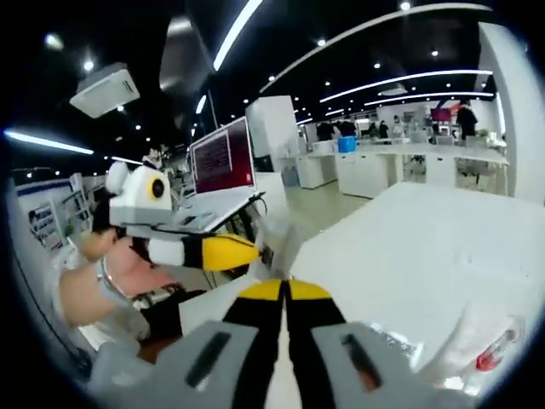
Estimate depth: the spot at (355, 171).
Looking through the camera, the spot at (355, 171) is about 269.9 cm away.

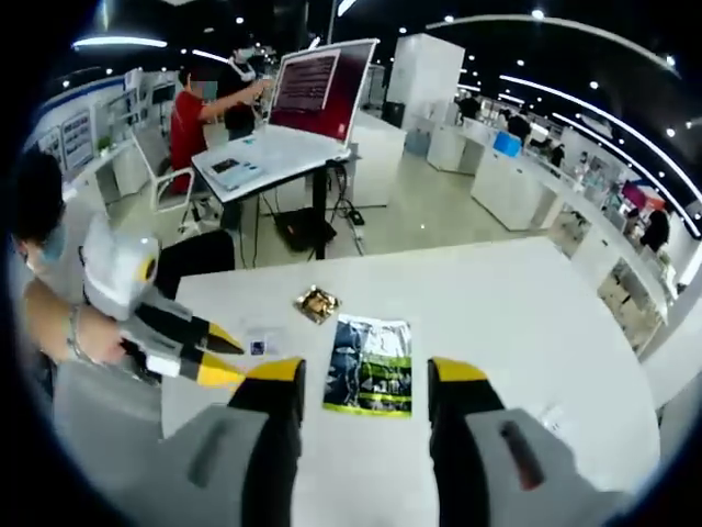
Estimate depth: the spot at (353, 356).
Looking through the camera, the spot at (353, 356) is about 31.3 cm away.

